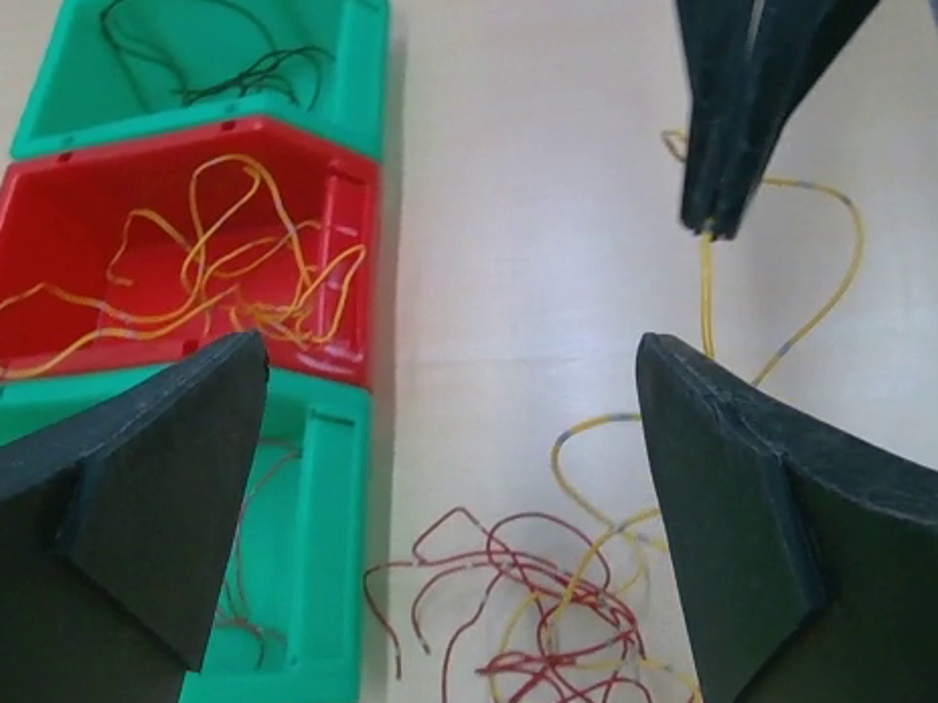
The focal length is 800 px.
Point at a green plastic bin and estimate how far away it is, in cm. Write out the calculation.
Location: (264, 29)
Endpoints: (47, 50), (387, 50)
Apparent size = 387 − 47 = 340 px
Physical size ≈ 18.5 cm
Distance = focal length × physical size / apparent size = 800 × 18.5 / 340 = 43.5 cm
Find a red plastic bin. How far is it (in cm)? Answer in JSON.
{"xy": [61, 209], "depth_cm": 40.5}
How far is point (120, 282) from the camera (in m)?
0.432
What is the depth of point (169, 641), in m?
0.106
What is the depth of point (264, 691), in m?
0.266
